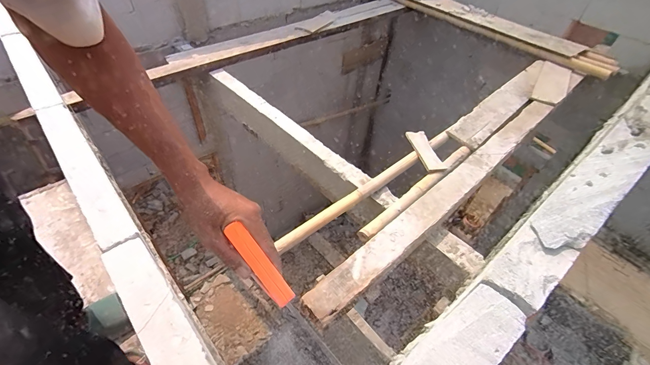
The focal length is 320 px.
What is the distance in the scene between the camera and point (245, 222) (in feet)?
1.191

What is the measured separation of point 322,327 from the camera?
0.953 meters

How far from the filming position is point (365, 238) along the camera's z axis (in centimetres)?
119.3

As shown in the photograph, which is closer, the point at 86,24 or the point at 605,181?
the point at 86,24

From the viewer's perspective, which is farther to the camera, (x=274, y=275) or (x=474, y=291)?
(x=474, y=291)

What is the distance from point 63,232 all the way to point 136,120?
1138 mm

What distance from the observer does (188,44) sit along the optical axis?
232.6cm

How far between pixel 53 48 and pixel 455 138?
1.647 metres

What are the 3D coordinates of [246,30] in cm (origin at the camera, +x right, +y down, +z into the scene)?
(-65.4, -126.6, 262.8)

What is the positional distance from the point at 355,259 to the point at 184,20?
2.168 meters

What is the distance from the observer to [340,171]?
59.15 inches

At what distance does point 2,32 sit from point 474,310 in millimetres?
1950

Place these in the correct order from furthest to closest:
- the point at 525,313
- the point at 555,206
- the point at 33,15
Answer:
the point at 555,206, the point at 525,313, the point at 33,15

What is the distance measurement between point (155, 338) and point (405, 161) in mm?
1279

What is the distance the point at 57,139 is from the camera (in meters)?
0.852

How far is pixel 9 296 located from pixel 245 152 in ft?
5.842

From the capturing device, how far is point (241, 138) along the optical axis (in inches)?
87.86

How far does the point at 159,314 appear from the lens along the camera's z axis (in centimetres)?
55.7

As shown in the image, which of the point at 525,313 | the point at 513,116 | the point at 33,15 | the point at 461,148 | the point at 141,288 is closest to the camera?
the point at 33,15

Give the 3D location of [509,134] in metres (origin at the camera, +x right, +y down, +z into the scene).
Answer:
(0.936, -0.246, 1.602)

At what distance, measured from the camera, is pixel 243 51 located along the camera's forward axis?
215.1 cm

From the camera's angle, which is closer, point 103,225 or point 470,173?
point 103,225

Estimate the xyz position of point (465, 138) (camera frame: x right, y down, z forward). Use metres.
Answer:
(0.733, -0.233, 1.648)
